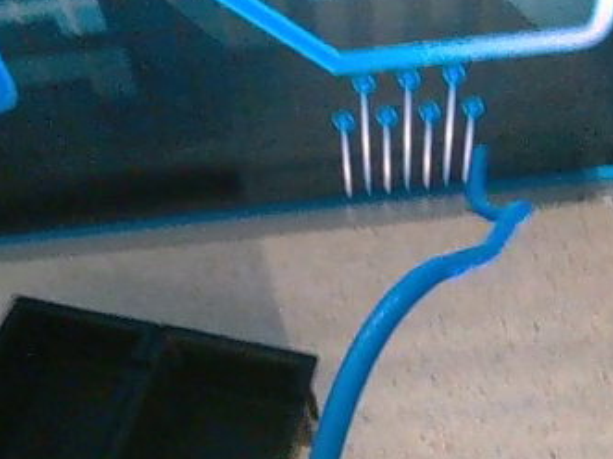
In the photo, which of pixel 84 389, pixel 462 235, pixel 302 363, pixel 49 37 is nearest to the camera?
pixel 302 363

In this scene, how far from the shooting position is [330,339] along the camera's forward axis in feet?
1.94

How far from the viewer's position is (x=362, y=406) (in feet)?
1.82

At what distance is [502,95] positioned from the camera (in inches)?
24.03

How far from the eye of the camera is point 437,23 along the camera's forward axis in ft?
1.80

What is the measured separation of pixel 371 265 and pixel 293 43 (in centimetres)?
20.2

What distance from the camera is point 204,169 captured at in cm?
65.7

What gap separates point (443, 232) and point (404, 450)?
0.671ft

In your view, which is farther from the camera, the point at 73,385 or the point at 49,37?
the point at 73,385

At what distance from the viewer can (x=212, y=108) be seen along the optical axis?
60.1cm

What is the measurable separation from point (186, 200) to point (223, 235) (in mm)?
51

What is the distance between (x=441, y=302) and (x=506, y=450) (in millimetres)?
132

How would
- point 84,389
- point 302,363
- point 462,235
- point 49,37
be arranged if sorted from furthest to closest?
point 462,235
point 84,389
point 49,37
point 302,363

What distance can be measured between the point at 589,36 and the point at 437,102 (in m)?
0.13

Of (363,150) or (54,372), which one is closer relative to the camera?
(54,372)

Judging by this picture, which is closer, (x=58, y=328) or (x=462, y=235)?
(x=58, y=328)

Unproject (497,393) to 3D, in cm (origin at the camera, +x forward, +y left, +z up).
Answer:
(55.2, -14.5, -12.4)

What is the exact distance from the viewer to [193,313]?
619 mm

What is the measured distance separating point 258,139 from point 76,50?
167 millimetres

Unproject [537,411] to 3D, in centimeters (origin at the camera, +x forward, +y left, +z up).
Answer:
(54.0, -17.2, -13.6)

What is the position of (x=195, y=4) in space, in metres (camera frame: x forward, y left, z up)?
(0.525, 0.081, 0.163)

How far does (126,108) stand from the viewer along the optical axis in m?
0.59

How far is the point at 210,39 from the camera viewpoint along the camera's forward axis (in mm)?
549
